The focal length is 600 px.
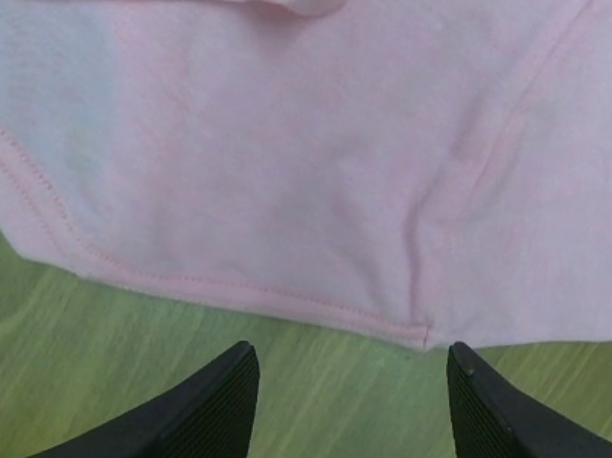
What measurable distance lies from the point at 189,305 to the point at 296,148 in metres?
0.067

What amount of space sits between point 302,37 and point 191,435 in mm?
137

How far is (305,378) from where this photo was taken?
221mm

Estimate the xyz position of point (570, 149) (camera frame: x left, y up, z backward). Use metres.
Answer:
(-0.092, 0.028, -0.201)

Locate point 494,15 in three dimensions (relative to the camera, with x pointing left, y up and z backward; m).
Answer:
(-0.061, 0.069, -0.193)

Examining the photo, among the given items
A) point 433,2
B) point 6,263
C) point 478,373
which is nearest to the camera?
point 478,373

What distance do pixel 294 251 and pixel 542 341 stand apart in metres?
0.101

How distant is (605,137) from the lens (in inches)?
7.89

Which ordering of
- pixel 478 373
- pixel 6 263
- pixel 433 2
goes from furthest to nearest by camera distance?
pixel 6 263
pixel 433 2
pixel 478 373

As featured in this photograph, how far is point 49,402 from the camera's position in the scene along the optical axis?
0.224 m

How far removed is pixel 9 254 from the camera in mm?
212

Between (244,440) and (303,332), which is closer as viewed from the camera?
(244,440)

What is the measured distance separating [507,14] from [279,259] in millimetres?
111

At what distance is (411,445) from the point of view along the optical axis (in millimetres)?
226

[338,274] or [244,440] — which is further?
[338,274]

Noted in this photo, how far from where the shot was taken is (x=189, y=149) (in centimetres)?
20.3

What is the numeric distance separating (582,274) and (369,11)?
0.120 meters

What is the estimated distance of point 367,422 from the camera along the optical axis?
22.4cm

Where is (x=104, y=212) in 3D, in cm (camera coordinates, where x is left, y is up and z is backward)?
(6.7, 0.5, -20.8)

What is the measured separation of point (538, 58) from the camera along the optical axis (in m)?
0.195

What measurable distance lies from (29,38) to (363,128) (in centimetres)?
10.6

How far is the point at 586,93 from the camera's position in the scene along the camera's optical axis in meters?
0.197

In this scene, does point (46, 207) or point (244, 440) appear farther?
point (46, 207)
